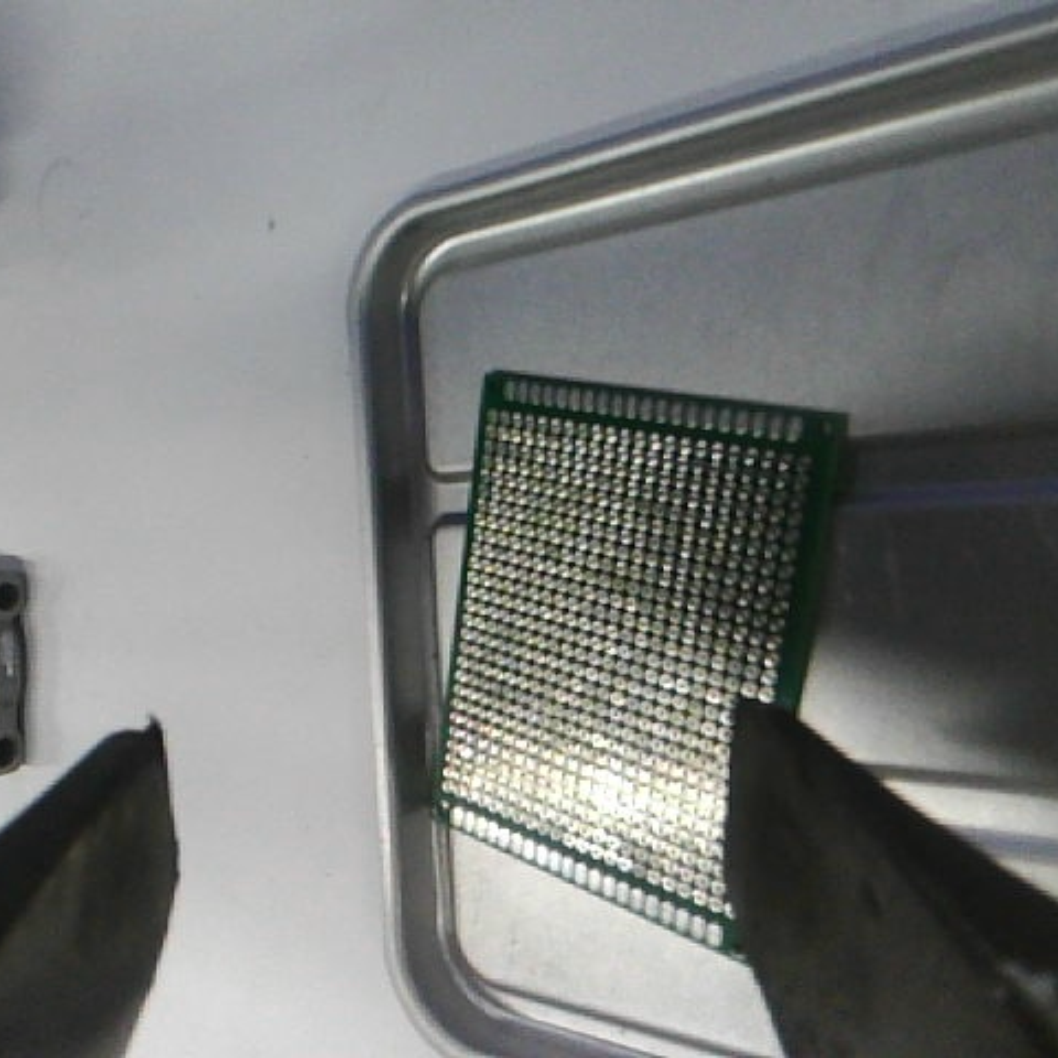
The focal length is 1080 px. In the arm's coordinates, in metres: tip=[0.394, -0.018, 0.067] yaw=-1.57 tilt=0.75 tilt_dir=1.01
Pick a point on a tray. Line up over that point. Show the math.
Tray: at (895, 243)
Going straight down, the gripper lands at: (691, 719)
Error right in the picture: about 0.030 m
Error up in the picture: about 0.065 m
Picture right, in the arm's axes = (cos(yaw), sin(yaw)) = (cos(-1.57), sin(-1.57)) = (0.001, -1.000)
Picture up, in the arm's axes = (-sin(yaw), cos(yaw)) = (1.000, 0.001)
Move = error right * picture right + error up * picture up = 0.030 * (0.001, -1.000) + 0.065 * (1.000, 0.001) = (0.065, -0.030) m
Target = tip + move = (0.394, -0.018) + (0.065, -0.030) = (0.459, -0.048) m
Distance to move = sqrt(0.065^2 + (-0.030)^2) = 0.072 m
Lined up before moving (within 0.02 m)? 0.072 >= 0.02, so no
